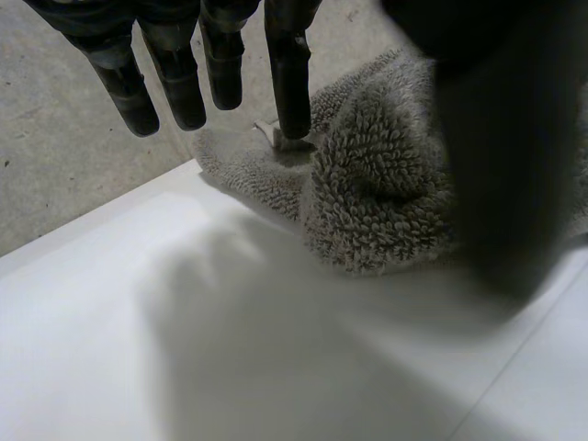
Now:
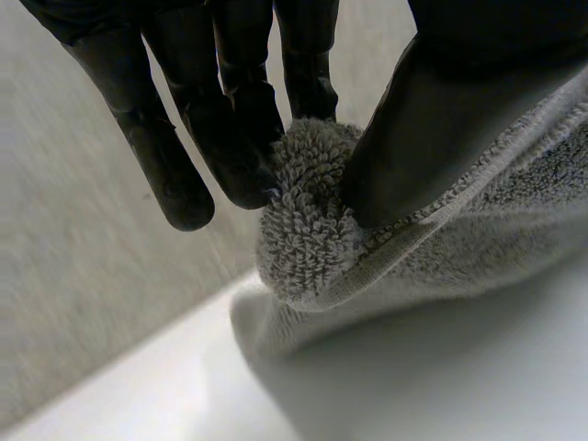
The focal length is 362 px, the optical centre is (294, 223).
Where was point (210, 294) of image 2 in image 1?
[165, 168]
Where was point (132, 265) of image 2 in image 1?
[72, 124]
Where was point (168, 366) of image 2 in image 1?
[111, 227]
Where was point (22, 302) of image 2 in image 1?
out of view
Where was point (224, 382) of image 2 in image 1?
[168, 235]
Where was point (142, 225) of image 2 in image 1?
[83, 78]
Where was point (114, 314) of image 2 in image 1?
[52, 177]
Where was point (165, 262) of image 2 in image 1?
[112, 125]
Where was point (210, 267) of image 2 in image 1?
[165, 139]
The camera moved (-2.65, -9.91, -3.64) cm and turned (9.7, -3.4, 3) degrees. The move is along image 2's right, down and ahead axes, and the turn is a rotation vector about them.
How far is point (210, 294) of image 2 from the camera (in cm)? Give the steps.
In image 1: (165, 168)
Lens distortion: small
Without the rotation = (165, 168) rotated by (-9.7, 3.4, -3) degrees = (189, 236)
Disparity in y = 236 - 294 = -58 px
Pixels from centre = 236 - 223 = 13 px
Depth = (focal length * move down - pixels from centre * move ahead) / disparity = (362 * (-9.91) - 13 * (-3.64)) / (-58) = (-3587.42 - (-47.32)) / (-58) = -3540.1 / (-58) = 61.0 cm
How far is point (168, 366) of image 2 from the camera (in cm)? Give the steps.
In image 1: (111, 227)
Lens distortion: small
Without the rotation = (111, 227) rotated by (-9.7, 3.4, -3) degrees = (136, 297)
Disparity in y = 297 - 366 = -69 px
Pixels from centre = 297 - 223 = 74 px
Depth = (focal length * move down - pixels from centre * move ahead) / disparity = (362 * (-9.91) - 74 * (-3.64)) / (-69) = (-3587.42 - (-269.36)) / (-69) = -3318.06 / (-69) = 48.1 cm
